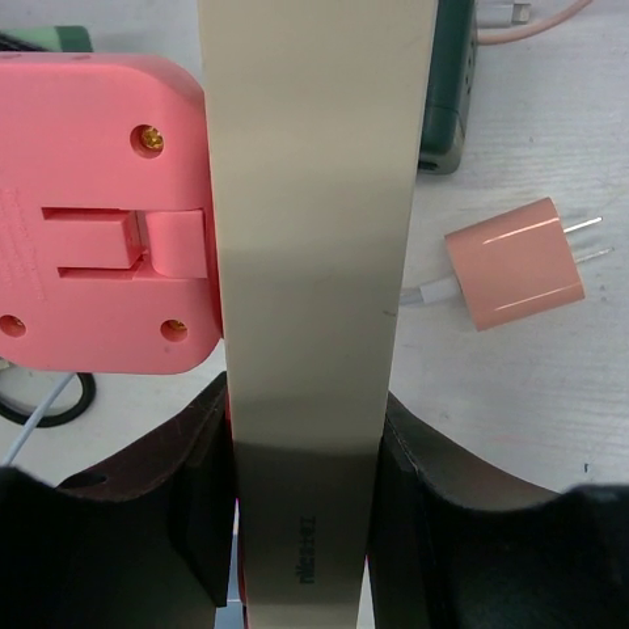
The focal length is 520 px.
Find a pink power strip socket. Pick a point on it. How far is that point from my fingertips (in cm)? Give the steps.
Where the fingertips would meet: pixel (299, 384), depth ≈ 14.9 cm
Pink power strip socket: pixel (55, 169), depth ≈ 8.9 cm
Ahead = object depth − fingertip depth = 8.9 − 14.9 = -6.0 cm
Right of the fingertips ≈ -4.2 cm
Down from the fingertips ≈ -4.5 cm
Total distance = √(ahead² + right² + down²) = √((-6.0)² + (-4.2)² + (-4.5)²) = 8.6 cm
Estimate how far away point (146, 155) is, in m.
0.089
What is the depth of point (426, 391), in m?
0.240
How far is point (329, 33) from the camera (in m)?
0.065
